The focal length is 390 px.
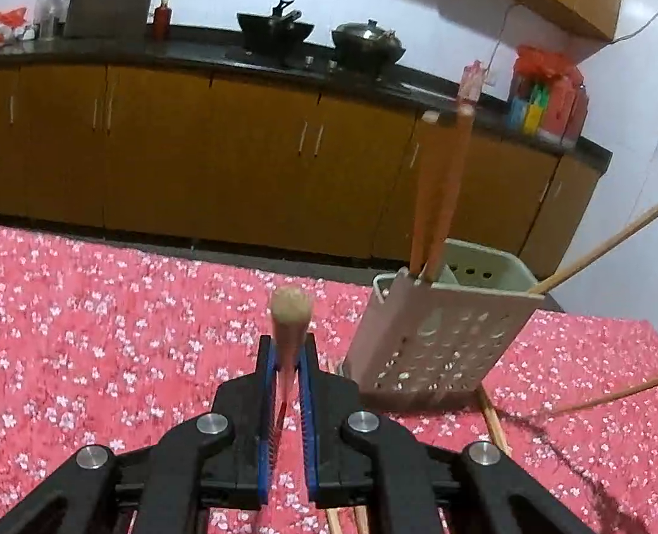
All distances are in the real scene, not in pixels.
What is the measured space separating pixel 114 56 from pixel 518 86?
6.475 ft

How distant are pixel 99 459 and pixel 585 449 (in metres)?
0.46

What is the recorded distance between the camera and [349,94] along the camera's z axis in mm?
1282

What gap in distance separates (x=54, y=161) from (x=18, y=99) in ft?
0.97

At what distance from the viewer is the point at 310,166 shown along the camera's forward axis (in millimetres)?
1410

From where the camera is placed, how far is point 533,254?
188.2 centimetres

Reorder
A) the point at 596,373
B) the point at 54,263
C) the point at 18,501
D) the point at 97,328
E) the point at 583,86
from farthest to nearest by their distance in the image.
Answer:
the point at 583,86, the point at 596,373, the point at 54,263, the point at 97,328, the point at 18,501

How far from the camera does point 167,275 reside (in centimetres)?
39.7

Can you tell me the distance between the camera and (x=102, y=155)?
1214mm

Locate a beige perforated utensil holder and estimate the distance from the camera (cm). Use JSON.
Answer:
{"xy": [441, 335], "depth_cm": 28.2}

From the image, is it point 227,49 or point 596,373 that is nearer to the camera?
point 596,373

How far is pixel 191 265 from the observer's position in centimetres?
42.4

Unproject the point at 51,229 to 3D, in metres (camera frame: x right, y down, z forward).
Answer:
(-1.169, -0.151, 1.347)

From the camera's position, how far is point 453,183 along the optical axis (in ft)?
0.62

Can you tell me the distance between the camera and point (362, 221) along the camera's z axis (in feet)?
5.22

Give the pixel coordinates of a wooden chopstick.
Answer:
[289,316]

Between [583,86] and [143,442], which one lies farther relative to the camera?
[583,86]

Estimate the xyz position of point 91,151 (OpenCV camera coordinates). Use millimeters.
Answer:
(-864, -422, 1195)

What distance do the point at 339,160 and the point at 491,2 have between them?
1.35 m
